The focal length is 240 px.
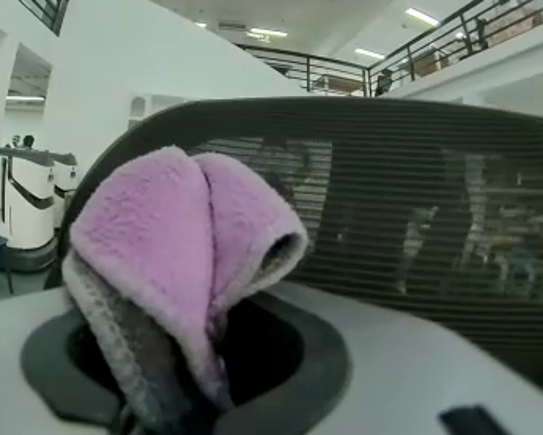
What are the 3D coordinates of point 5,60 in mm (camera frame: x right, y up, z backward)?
(-2682, 1509, -1069)

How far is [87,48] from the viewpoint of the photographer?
186.6 centimetres

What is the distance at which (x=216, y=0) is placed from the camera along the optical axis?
4707 millimetres

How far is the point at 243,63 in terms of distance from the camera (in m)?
2.532

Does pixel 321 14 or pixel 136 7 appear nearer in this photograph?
pixel 136 7

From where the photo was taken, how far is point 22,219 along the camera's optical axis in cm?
125.4

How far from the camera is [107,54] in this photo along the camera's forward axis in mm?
1968

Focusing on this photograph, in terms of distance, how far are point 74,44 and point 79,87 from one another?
0.678 m

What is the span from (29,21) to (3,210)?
2.233 metres

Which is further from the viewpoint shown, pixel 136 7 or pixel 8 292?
pixel 136 7

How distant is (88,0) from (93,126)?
1.976m

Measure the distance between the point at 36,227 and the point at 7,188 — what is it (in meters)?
0.424

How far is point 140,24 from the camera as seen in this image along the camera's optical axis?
201.6 centimetres

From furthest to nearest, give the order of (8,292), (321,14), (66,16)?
(321,14), (66,16), (8,292)

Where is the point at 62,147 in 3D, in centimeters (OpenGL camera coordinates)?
(-249.3, 74.3, -204.6)

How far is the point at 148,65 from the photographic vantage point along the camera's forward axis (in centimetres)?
215.0

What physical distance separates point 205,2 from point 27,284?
7.435m

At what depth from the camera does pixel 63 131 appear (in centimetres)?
201.2

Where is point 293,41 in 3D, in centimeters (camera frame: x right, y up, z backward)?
(107.2, 559.7, -663.5)

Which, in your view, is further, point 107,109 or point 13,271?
point 107,109

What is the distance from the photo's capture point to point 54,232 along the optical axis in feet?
5.706

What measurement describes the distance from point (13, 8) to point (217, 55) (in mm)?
2498

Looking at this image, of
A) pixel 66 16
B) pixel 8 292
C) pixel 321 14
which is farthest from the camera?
pixel 321 14
